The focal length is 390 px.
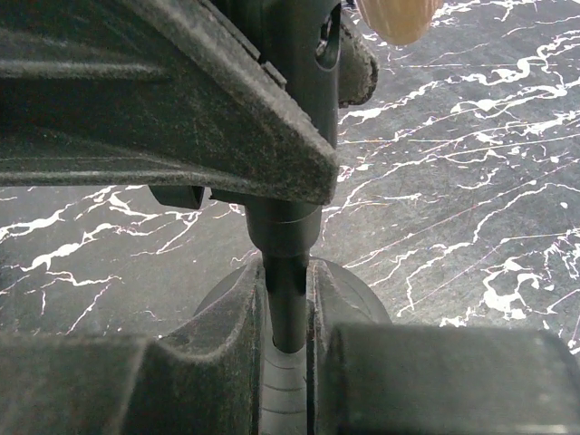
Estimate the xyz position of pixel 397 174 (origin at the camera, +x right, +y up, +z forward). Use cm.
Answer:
(8.2, 3.3, 29.5)

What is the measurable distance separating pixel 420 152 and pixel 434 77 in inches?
4.44

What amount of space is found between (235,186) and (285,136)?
0.67 inches

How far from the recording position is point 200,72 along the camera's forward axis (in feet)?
0.206

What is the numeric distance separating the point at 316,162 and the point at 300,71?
1.8 centimetres

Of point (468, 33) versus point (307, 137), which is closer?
point (307, 137)

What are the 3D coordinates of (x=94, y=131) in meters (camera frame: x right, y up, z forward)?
(-0.038, 0.017, 0.078)

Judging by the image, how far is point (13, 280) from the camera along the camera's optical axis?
0.252 meters

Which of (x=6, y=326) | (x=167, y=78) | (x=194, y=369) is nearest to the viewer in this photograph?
(x=194, y=369)

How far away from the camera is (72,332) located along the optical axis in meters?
0.228

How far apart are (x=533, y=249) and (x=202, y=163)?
0.247 meters

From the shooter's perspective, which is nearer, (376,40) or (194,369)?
(194,369)

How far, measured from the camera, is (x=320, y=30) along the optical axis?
0.242 feet

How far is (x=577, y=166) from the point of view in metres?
0.293

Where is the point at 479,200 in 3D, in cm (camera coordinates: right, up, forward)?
(13.7, 1.2, 27.5)

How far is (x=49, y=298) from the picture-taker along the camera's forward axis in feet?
0.793

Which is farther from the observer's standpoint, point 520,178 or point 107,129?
point 520,178

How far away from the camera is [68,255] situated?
0.261m

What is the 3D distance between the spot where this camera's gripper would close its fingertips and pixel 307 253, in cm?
2.7

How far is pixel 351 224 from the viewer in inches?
10.51

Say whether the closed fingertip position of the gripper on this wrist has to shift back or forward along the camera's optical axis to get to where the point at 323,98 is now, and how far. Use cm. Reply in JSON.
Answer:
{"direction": "back", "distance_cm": 6.9}

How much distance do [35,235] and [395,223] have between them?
0.245 metres

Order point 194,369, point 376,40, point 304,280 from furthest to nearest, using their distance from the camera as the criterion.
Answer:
point 376,40 > point 304,280 > point 194,369

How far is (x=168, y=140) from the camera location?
76mm

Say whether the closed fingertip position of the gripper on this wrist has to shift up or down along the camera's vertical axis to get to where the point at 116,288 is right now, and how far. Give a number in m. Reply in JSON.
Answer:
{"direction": "down", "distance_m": 0.024}

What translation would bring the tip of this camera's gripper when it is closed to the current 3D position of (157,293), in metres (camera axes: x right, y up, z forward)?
(-0.080, -0.027, 0.092)

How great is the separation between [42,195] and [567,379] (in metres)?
0.337
